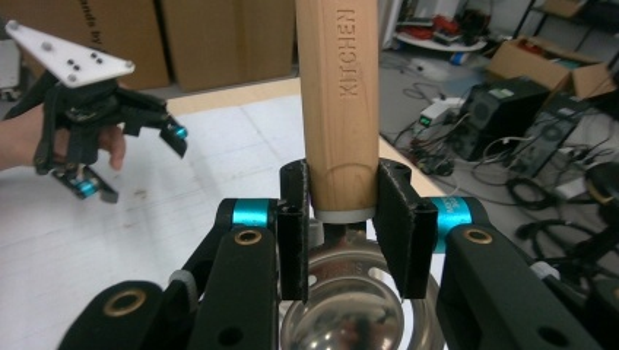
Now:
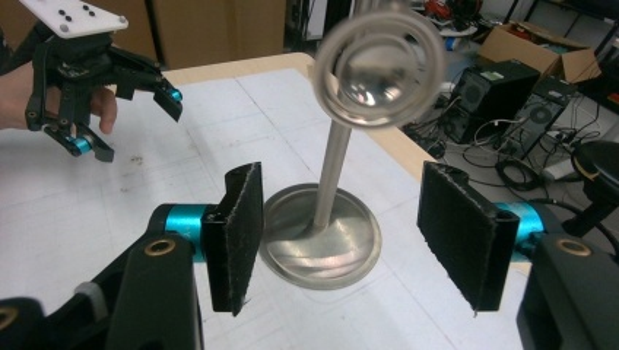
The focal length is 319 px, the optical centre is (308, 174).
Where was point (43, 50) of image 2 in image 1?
[52, 96]
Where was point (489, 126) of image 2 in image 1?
[499, 143]
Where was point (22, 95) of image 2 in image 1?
[30, 138]
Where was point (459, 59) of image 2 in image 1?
[468, 73]
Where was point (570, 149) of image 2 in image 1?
[583, 167]
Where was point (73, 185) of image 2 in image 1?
[78, 221]
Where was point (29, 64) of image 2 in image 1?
[40, 108]
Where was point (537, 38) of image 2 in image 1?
[548, 53]
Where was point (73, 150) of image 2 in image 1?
[78, 194]
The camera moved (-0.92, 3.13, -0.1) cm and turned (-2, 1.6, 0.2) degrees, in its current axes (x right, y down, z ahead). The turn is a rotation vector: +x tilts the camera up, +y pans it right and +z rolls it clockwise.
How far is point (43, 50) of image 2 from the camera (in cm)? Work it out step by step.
In image 1: (52, 96)
Lens distortion: small
Without the rotation = (52, 96) rotated by (2, -1.6, -0.2) degrees = (34, 83)
Shift in y = 83 − 50 = 33 px
Pixels from centre = 83 − 174 = -91 px
Depth = (focal length × move down − pixels from centre × move ahead) / shift = (319 × 3.13 − (-91) × (-0.1)) / 33 = (998.47 − 9.1) / 33 = 989.37 / 33 = 30.0 cm
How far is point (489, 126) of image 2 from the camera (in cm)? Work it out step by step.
In image 1: (499, 143)
Lens distortion: small
Without the rotation = (499, 143) rotated by (2, -1.6, -0.2) degrees = (488, 132)
Shift in y = 132 − 126 = 6 px, too small to triangulate
Depth by eye ≈ 164.4 cm
